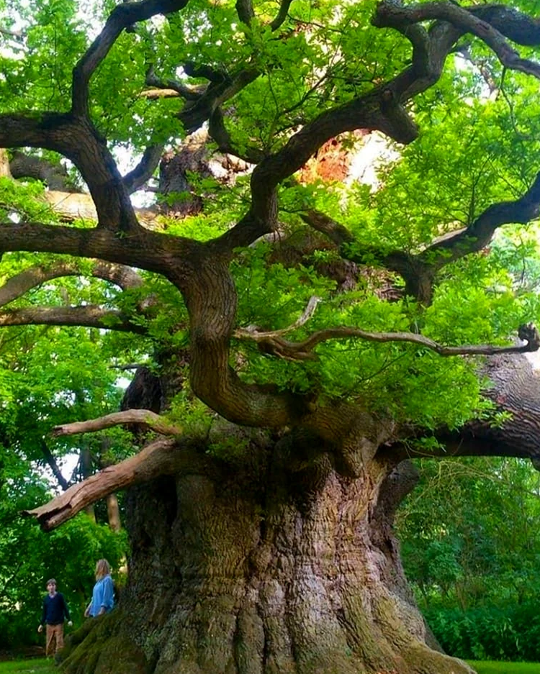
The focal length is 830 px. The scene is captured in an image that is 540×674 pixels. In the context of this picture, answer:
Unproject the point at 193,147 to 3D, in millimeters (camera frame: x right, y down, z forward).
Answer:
(-1188, -2936, 12708)

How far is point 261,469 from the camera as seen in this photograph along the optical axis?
1021 centimetres

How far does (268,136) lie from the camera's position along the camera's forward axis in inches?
315

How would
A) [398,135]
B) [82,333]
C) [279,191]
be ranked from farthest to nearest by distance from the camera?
[82,333] → [279,191] → [398,135]

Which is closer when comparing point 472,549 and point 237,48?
point 237,48

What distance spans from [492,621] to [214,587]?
22.3 feet

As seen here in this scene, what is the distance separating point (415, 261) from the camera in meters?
8.85

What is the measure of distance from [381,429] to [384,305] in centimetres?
296

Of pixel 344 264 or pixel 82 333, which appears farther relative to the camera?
pixel 82 333

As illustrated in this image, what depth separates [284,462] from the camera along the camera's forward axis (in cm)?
995

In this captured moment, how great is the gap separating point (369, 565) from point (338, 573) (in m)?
0.53

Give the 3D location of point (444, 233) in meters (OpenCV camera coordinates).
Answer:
(2.07, -1.23, 9.81)

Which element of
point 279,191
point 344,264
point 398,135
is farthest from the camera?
point 344,264

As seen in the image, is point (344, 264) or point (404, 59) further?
point (344, 264)

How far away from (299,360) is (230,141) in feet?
8.18

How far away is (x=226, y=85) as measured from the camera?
8145 millimetres

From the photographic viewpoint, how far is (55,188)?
12.3m

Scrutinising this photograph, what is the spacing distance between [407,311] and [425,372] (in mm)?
602

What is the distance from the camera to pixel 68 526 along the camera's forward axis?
15.0m

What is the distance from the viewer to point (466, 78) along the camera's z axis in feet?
31.8

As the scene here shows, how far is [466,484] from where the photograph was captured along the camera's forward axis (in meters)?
16.3

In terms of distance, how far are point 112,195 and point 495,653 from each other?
36.0 feet

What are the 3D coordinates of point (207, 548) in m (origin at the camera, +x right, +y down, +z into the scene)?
(-0.73, 2.48, 9.83)
